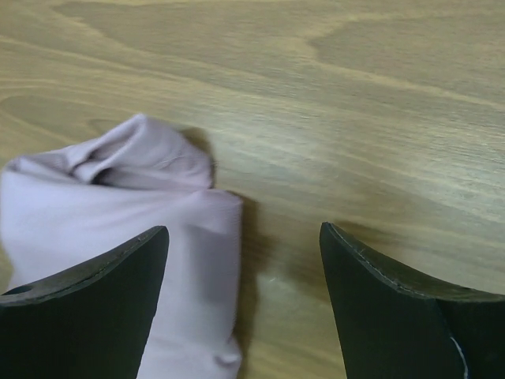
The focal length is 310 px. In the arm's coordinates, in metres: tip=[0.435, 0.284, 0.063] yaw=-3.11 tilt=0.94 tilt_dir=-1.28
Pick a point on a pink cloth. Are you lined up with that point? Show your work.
Pink cloth: pixel (74, 201)
Where the gripper would land if lowered straight down: (262, 226)
Gap right in the picture ~ -0.107 m
Gap up in the picture ~ 0.016 m
Picture right, in the arm's axes = (cos(yaw), sin(yaw)) = (cos(-3.11), sin(-3.11)) = (-1.000, -0.032)
Picture up, in the arm's axes = (-sin(yaw), cos(yaw)) = (0.032, -1.000)
Move = gap right * picture right + gap up * picture up = -0.107 * (-1.000, -0.032) + 0.016 * (0.032, -1.000) = (0.108, -0.013) m
New position = tip + move = (0.435, 0.284) + (0.108, -0.013) = (0.543, 0.271) m
Distance to move = sqrt(0.108**2 + (-0.013)**2) = 0.109 m
Lined up (within 0.02 m)? 0.109 >= 0.02, so no
